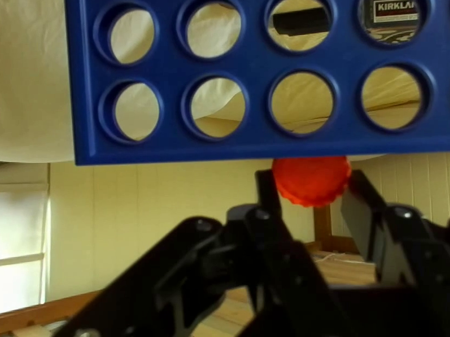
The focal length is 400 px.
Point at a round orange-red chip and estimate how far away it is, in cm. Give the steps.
Position in the image: (311, 178)
Opposite edges: (276, 183), (347, 180)
Span in the image = √((347 - 276)² + (183 - 180)²) = 71 px
Actual span ≈ 2.8 cm
Depth = focal length · actual span / span in the image = 400 · 2.8 / 71 = 15.8 cm
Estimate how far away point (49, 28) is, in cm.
40.9
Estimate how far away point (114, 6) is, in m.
0.17
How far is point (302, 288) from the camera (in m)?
0.09
